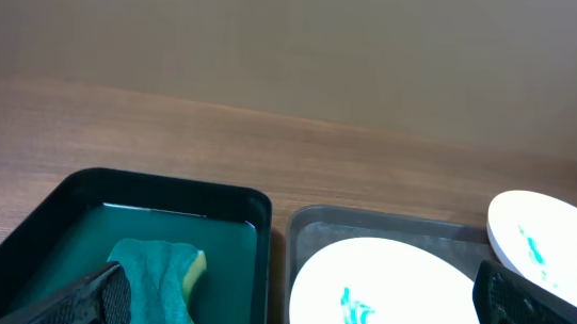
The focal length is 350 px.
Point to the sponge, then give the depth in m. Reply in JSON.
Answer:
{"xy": [153, 284], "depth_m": 0.245}

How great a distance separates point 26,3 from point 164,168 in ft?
1.134

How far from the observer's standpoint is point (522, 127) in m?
0.643

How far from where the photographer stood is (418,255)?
32.9cm

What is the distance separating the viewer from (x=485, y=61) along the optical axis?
1.871 ft

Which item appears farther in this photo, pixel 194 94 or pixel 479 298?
pixel 194 94

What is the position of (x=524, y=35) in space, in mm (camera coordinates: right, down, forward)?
(390, -209, 549)

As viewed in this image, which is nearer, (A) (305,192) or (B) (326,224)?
(B) (326,224)

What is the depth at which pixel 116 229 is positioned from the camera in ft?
1.047

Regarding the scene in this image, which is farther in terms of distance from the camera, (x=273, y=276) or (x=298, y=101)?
(x=298, y=101)

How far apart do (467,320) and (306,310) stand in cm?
14.1

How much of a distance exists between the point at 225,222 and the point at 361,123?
14.29 inches

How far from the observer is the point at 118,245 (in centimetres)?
26.6

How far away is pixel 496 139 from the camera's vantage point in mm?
655

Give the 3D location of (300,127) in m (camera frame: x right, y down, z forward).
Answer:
(0.020, -0.058, 0.578)

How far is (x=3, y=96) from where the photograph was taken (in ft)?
1.576

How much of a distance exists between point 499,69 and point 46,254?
67.5cm

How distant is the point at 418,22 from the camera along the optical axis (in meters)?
0.534
